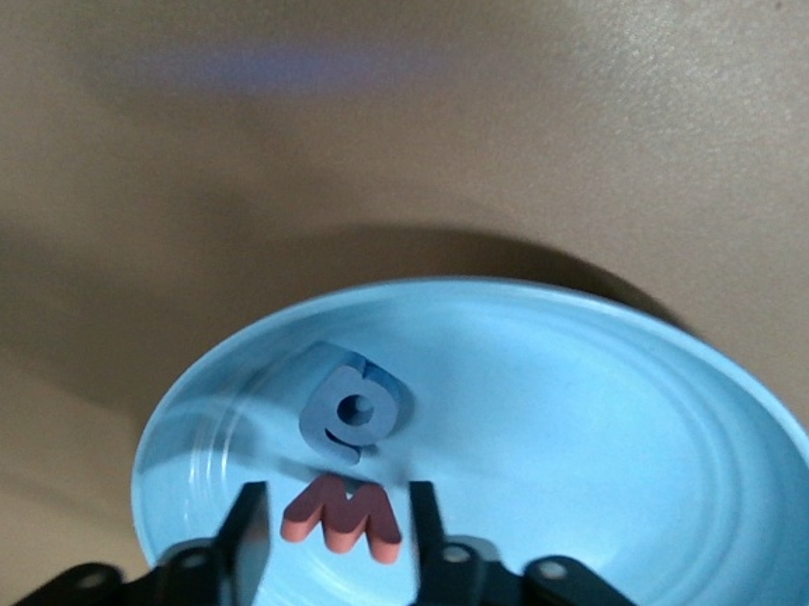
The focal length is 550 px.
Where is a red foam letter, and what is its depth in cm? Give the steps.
Position in the image: (340, 514)
Endpoints: (290, 504), (400, 528)
Apparent span = √((400 − 290)² + (528 − 504)²) = 113 px
Physical span ≈ 3.4 cm
Depth = focal length × physical span ÷ apparent span = 550 × 3.4 ÷ 113 = 16.5 cm
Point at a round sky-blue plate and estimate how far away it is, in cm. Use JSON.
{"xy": [650, 435], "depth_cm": 15.1}
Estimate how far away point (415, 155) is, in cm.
12.6
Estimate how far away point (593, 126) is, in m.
0.12
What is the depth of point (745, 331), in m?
0.14
